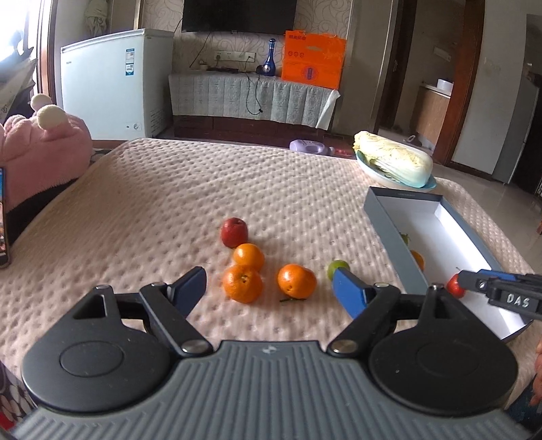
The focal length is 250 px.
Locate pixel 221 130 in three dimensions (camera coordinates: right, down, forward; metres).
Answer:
(-0.365, -0.609, 1.802)

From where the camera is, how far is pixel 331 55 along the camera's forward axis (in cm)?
141.2

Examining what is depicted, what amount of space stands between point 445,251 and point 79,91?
7.348 ft

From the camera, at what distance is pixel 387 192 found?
39.4 cm

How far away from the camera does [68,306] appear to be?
187 millimetres

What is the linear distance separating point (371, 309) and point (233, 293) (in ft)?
0.56

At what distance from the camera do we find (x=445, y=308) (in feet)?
0.23

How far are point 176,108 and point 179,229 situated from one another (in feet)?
5.66

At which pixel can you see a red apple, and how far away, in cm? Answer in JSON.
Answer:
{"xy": [234, 232], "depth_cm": 29.1}

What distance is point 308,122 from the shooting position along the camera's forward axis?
5.678 feet

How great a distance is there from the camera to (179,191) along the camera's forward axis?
1.287 feet

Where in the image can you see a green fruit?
(337, 266)

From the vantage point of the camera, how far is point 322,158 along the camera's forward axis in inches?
22.19

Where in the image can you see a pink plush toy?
(41, 149)

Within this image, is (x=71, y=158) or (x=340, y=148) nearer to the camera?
(x=71, y=158)

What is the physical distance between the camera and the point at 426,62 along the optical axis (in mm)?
2575

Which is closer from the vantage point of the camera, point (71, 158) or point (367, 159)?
point (71, 158)

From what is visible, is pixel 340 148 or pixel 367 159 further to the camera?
pixel 340 148

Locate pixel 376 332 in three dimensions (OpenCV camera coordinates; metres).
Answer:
(0.032, 0.036, 0.065)

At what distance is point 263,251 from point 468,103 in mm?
2781
